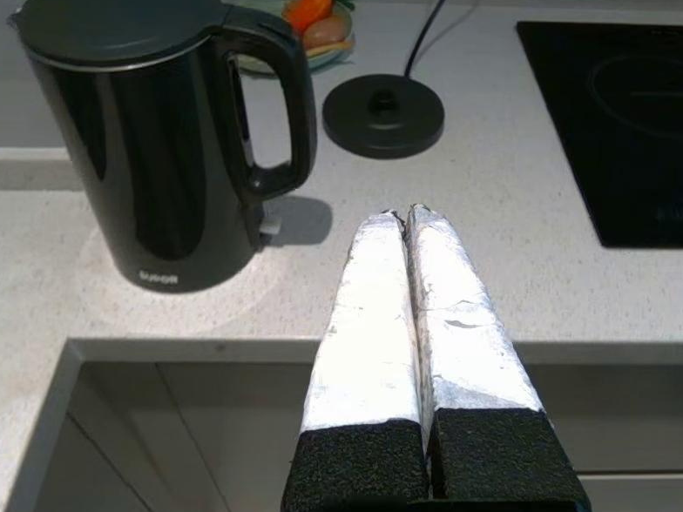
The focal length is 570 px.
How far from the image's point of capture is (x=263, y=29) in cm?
36.1

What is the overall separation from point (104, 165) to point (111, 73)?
0.080 meters

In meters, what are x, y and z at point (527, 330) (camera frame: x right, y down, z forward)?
(0.161, 0.064, 0.484)

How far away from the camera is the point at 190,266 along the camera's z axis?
47.8 centimetres

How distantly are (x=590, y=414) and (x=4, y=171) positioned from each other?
679 millimetres

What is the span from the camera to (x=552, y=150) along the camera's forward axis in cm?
63.4

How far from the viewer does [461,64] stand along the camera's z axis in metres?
0.740

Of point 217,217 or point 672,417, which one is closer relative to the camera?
point 217,217

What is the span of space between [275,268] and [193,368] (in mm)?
128

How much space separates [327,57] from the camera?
720mm

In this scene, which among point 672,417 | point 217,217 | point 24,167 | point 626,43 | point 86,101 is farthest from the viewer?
point 626,43

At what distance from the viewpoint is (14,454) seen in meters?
0.410

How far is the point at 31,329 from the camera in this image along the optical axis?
0.477 m

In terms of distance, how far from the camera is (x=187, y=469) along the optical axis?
0.754 meters

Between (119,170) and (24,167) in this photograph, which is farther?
(24,167)

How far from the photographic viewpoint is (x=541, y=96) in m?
0.697

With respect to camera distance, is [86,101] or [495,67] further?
[495,67]

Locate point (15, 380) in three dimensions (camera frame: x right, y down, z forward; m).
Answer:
(-0.257, 0.099, 0.447)

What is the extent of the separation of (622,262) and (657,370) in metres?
0.120

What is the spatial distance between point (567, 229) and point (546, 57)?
308 millimetres

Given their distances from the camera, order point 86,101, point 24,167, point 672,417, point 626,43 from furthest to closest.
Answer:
point 626,43
point 672,417
point 24,167
point 86,101

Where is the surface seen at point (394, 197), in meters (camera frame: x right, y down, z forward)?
(0.055, -0.061, 0.583)

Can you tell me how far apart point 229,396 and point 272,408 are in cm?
5.2
